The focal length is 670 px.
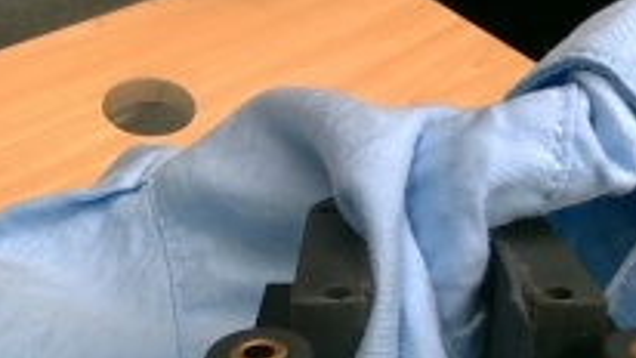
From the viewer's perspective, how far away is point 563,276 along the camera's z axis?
3.20 inches

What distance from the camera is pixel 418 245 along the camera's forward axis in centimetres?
9.3

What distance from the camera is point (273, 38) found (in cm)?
44.6

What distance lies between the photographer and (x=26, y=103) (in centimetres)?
36.4

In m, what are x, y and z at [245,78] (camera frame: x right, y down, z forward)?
(-0.043, -0.060, 0.411)

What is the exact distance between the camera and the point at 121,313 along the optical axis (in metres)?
0.124

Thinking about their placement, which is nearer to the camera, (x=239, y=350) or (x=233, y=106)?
(x=239, y=350)

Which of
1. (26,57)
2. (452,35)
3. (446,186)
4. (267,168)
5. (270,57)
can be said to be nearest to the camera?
(446,186)

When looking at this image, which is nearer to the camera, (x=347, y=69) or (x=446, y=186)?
(x=446, y=186)

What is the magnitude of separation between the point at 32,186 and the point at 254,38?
0.583 ft

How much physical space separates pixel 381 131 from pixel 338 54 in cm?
35.8

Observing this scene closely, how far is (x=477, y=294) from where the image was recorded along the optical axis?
0.090m

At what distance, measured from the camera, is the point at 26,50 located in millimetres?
393

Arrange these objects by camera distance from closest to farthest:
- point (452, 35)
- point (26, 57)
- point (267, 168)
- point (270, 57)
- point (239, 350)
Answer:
point (239, 350) < point (267, 168) < point (26, 57) < point (270, 57) < point (452, 35)

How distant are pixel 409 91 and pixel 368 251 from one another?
0.353m

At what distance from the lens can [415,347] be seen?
3.19 inches

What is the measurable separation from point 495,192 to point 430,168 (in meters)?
0.010

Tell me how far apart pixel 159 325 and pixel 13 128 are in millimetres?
269

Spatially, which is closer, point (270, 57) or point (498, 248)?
point (498, 248)

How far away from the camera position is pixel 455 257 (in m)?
0.090

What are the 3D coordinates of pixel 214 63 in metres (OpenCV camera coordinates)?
(-0.063, -0.070, 0.417)

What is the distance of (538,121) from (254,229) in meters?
0.058

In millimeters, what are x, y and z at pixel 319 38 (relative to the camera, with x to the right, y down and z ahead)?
(2, -94, 455)
